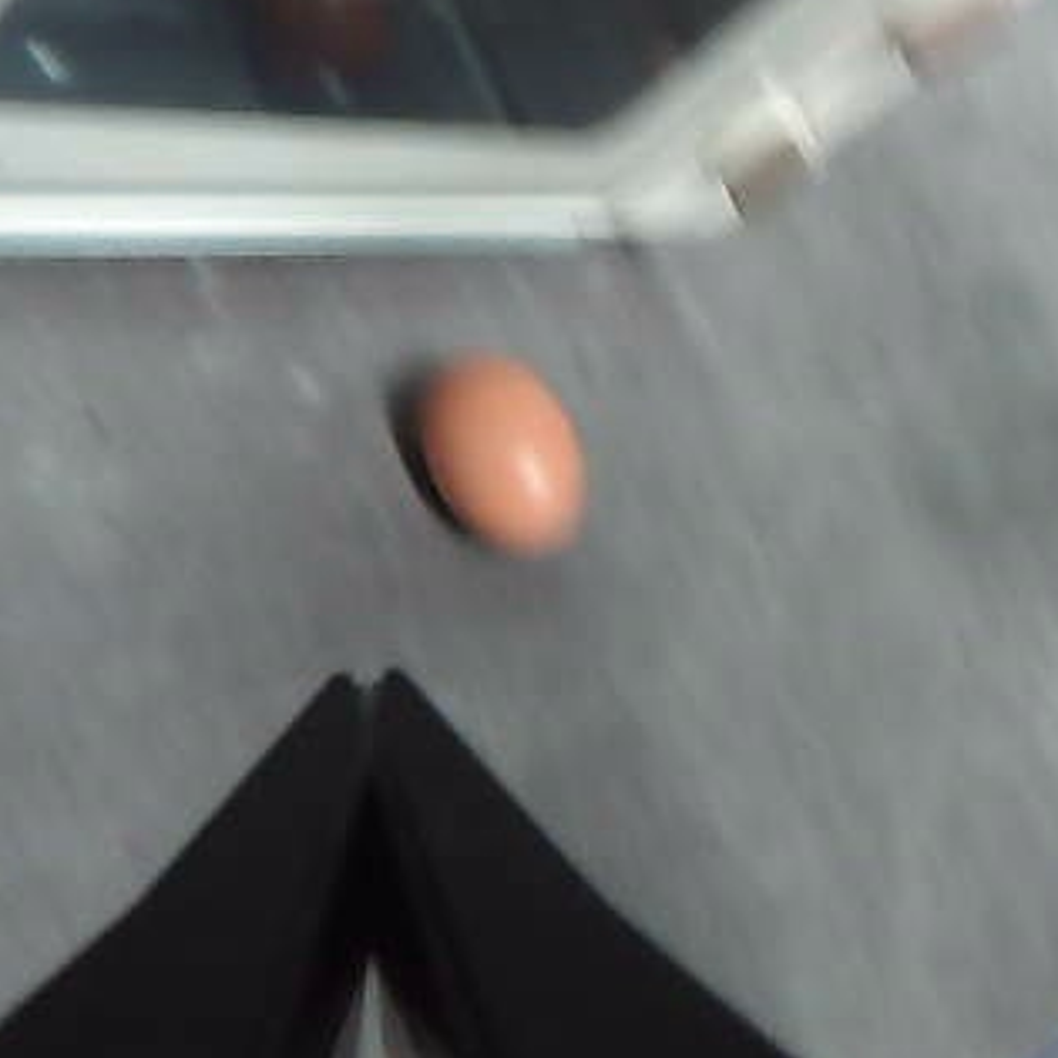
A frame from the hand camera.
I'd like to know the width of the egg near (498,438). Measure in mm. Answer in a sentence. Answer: That'd be about 45 millimetres.
